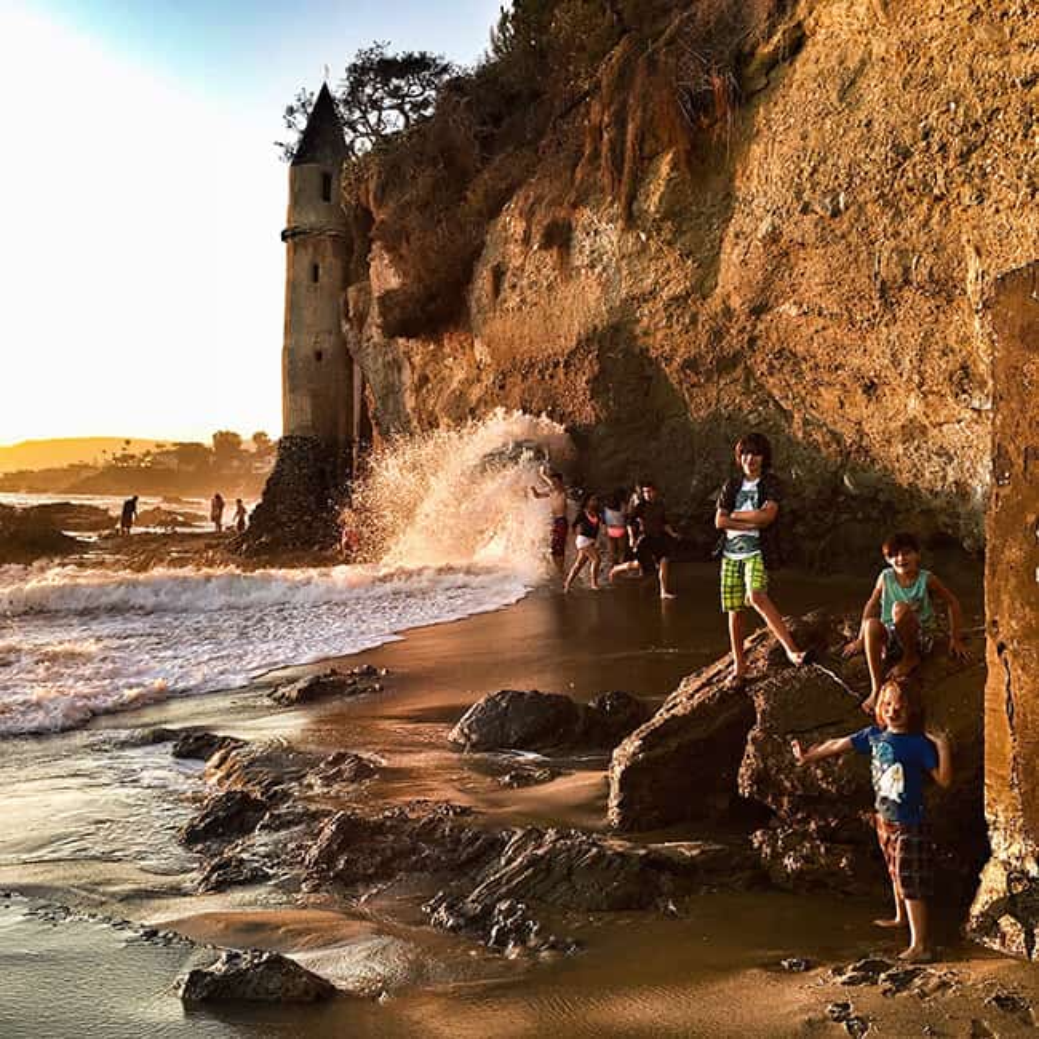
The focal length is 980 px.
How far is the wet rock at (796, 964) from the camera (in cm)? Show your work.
Endpoints: (780, 964), (812, 964)
True span ≈ 10.2 cm
Span in pixels = 812 - 780 = 32 px
Distance from the camera = focal length × true span / span in pixels = 980 × 10.2 / 32 = 312.4 cm
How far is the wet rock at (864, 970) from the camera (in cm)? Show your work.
Endpoints: (835, 974), (891, 970)
True span ≈ 17.3 cm
Span in pixels = √((891 - 835)² + (974 - 970)²) = 56 px
Distance from the camera = focal length × true span / span in pixels = 980 × 17.3 / 56 = 302.8 cm
